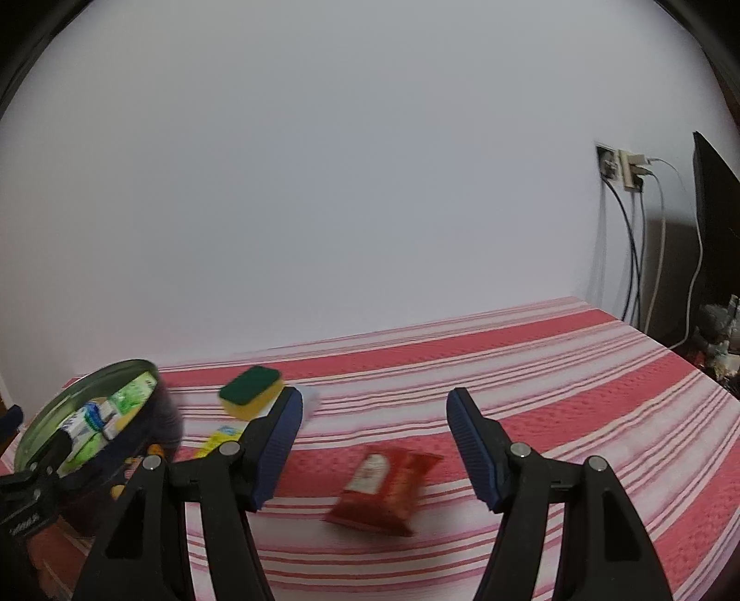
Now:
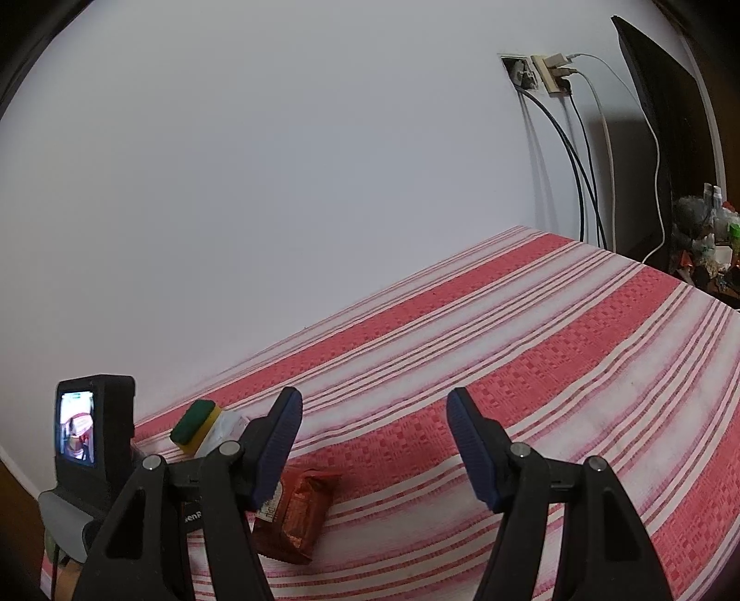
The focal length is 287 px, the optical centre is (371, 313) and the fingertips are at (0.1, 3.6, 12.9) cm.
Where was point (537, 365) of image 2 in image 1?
[557, 417]
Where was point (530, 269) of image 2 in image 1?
[571, 336]
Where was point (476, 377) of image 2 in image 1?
[505, 415]
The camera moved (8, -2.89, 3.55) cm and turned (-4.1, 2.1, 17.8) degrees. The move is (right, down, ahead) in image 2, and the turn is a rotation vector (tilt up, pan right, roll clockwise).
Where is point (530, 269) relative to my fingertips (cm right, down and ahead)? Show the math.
Match in image 1: (571, 336)
Lens distortion: too large to triangulate
Estimated depth ≈ 29.9 cm
Right of the camera ≈ 18.7 cm
Down from the camera ≈ -5.2 cm
From the fingertips = (right, down, depth) - fingertips = (18.7, -5.2, 29.9) - (0.1, 3.6, 12.9) = (18.6, -8.8, 17.0) cm
Between the fingers? no
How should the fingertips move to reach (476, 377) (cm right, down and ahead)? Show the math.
Match in image 1: (505, 415)
Lens distortion: too large to triangulate
Estimated depth ≈ 20.6 cm
Right of the camera ≈ 8.1 cm
Down from the camera ≈ 5.0 cm
From the fingertips = (right, down, depth) - fingertips = (8.1, 5.0, 20.6) - (0.1, 3.6, 12.9) = (8.0, 1.4, 7.7) cm
Between the fingers? no
